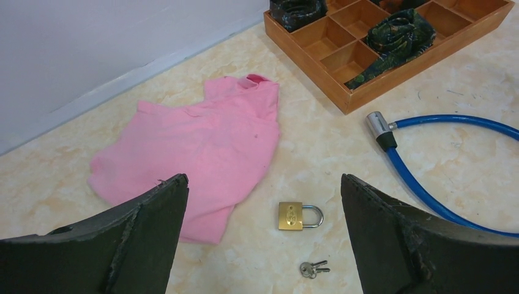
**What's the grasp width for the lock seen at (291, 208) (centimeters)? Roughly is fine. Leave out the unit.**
3

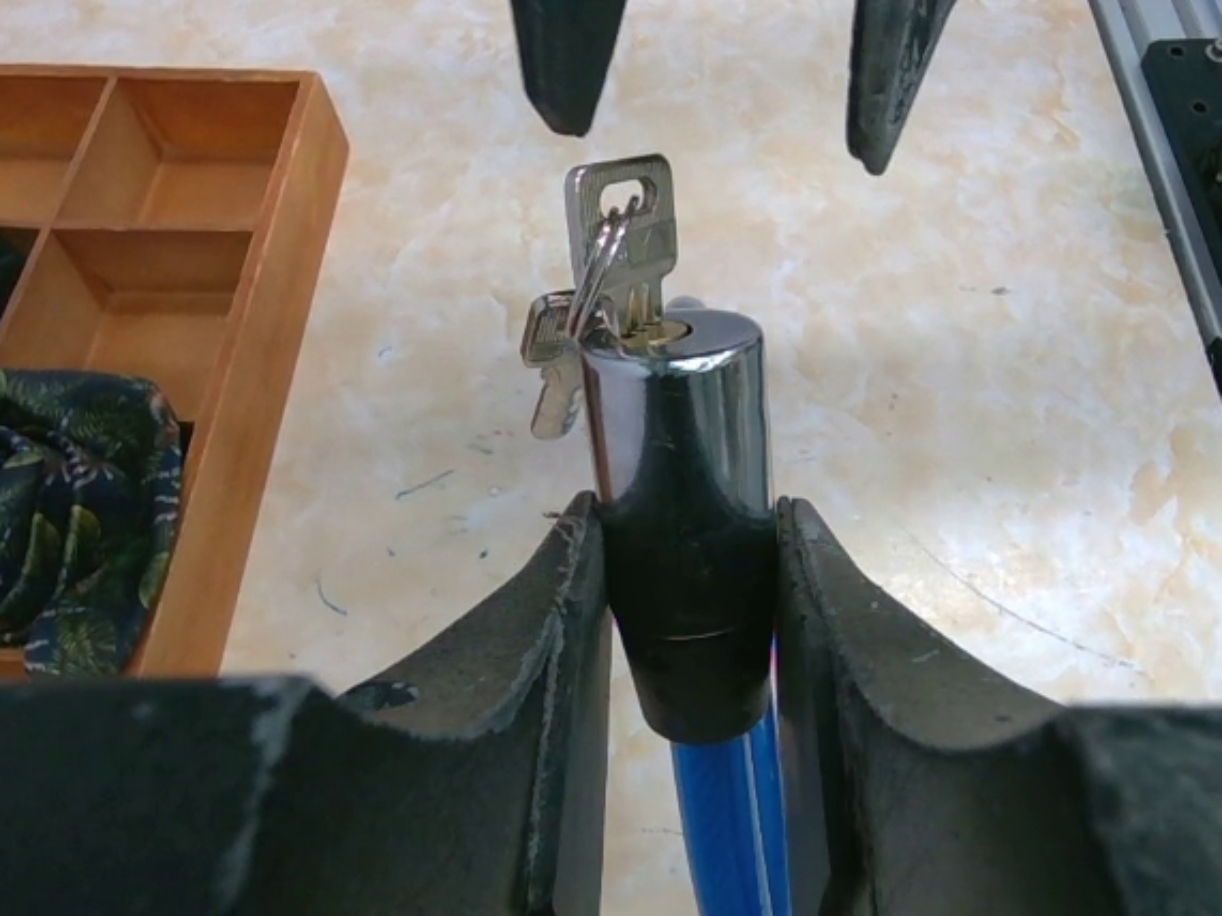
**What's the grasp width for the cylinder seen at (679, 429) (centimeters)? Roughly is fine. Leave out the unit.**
2

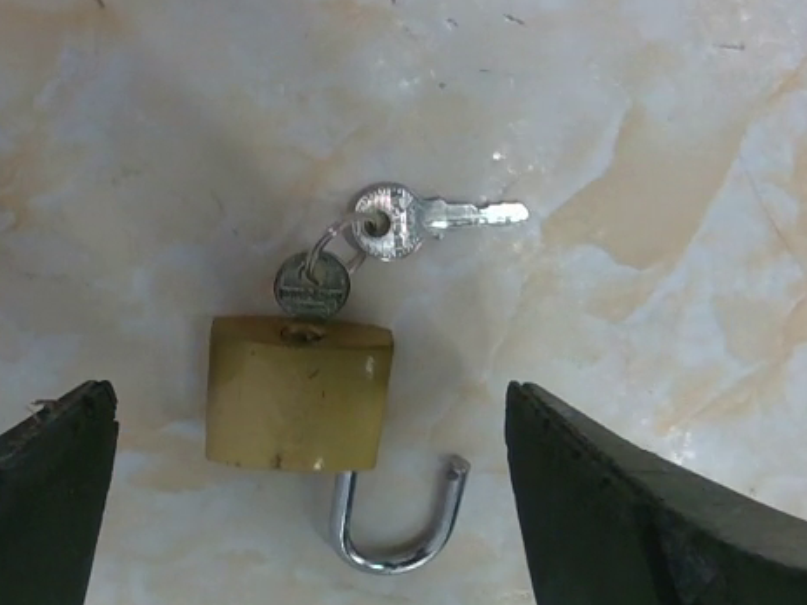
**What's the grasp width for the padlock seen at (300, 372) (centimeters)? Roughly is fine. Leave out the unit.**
4

